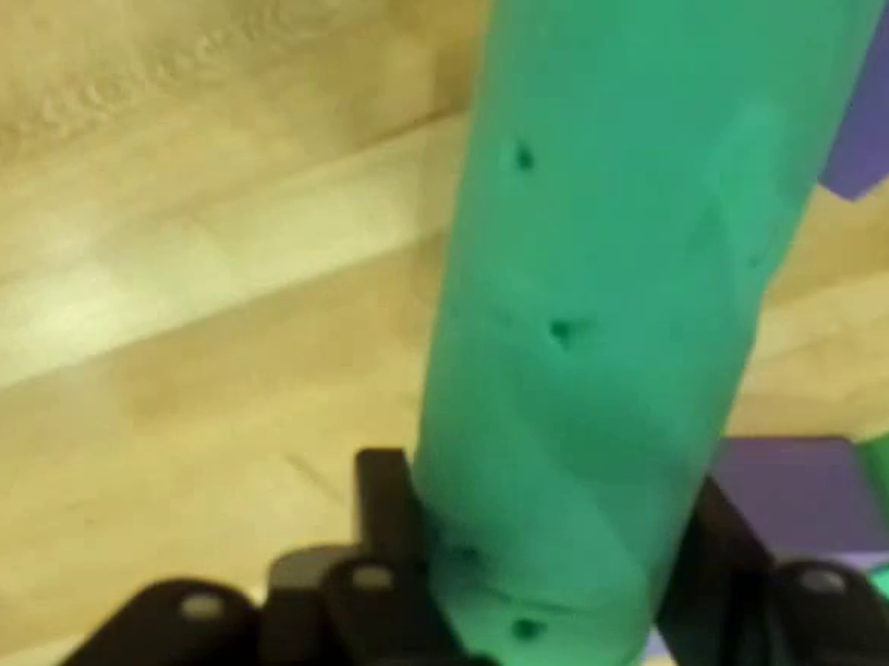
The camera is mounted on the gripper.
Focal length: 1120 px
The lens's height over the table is 18 cm.
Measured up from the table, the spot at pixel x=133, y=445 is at 0 cm.
